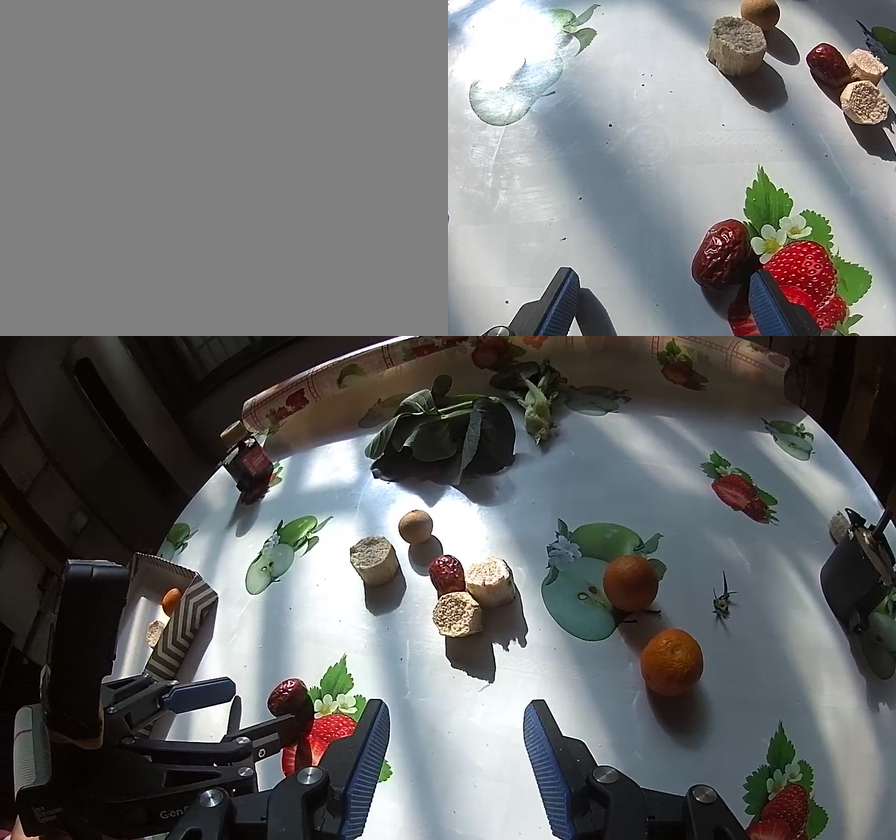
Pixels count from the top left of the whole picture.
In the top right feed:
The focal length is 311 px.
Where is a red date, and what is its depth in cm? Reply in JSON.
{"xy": [720, 253], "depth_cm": 11.3}
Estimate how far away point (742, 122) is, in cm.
14.6
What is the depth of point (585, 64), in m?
0.156
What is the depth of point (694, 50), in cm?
15.9
